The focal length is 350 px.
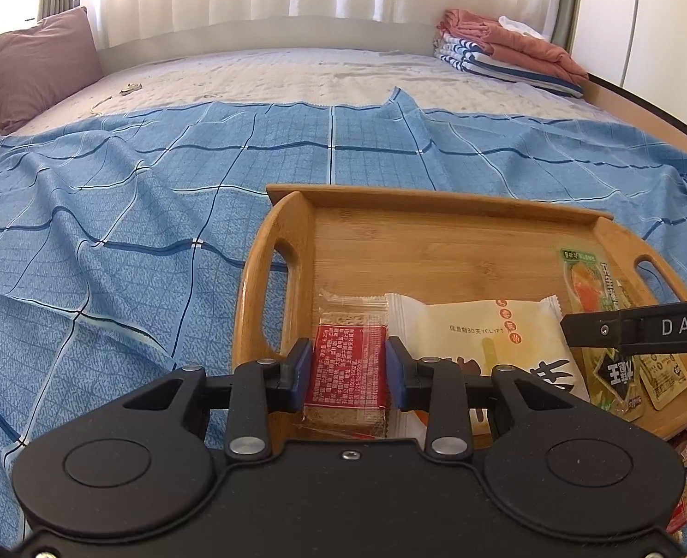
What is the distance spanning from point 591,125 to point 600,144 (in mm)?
97

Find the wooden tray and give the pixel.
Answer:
[445, 249]

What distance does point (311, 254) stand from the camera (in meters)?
0.238

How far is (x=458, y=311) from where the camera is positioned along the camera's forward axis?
0.174 metres

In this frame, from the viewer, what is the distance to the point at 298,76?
0.748 meters

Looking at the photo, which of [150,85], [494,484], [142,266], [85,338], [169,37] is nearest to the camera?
[494,484]

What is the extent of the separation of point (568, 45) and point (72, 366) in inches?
73.09

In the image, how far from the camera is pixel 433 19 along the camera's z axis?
3.759 feet

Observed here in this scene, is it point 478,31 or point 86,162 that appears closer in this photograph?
point 86,162

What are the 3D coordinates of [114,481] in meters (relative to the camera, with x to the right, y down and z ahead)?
(-0.041, 0.037, 0.044)

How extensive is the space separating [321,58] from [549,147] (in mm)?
835

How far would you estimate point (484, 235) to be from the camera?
275 mm

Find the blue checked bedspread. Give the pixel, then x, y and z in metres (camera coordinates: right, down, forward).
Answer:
[122, 230], at (-0.195, -0.040, 0.257)

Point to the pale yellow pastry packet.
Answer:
[486, 341]

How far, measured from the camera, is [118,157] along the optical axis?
0.337m

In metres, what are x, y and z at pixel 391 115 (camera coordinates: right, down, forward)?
(0.071, -0.241, 0.467)

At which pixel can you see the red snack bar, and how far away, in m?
(346, 371), 0.146 m

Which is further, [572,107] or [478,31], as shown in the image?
[478,31]

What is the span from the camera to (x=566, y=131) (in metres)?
0.591

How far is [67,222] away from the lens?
0.216 metres

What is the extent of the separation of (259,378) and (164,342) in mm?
125
